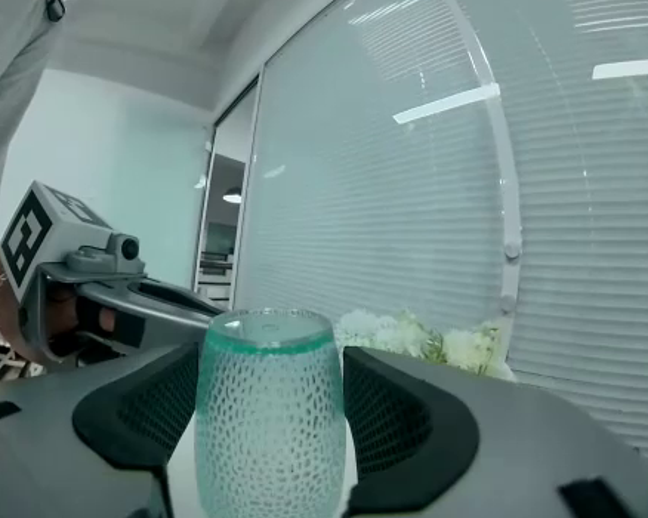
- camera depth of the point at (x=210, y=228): 1.808 m
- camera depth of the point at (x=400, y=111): 0.549 m
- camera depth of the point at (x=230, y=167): 1.838 m
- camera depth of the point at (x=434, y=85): 0.480 m
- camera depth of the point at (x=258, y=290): 0.940 m
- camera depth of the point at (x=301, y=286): 0.772 m
